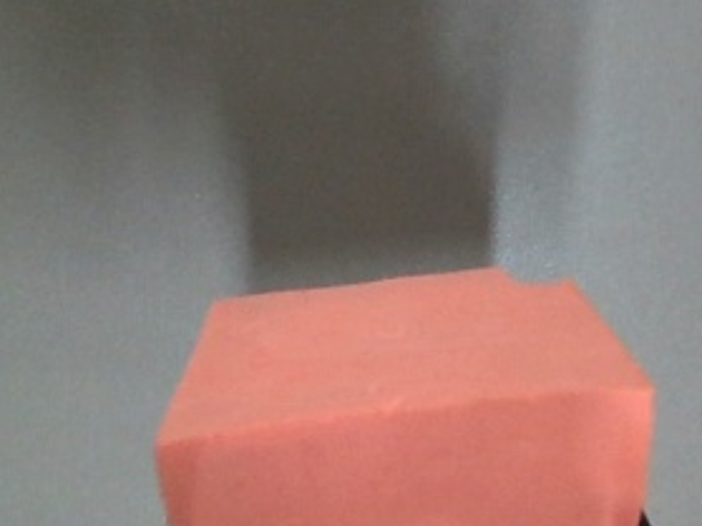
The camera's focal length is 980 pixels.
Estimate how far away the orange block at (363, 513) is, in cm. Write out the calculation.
True size ≈ 6.0 cm
Edge pixels: (167, 513), (640, 513)
Apparent size = 640 - 167 = 473 px
Distance = focal length × true size / apparent size = 980 × 6.0 / 473 = 12.4 cm
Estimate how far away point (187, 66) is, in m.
0.234
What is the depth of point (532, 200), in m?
0.251
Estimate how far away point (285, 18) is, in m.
0.235
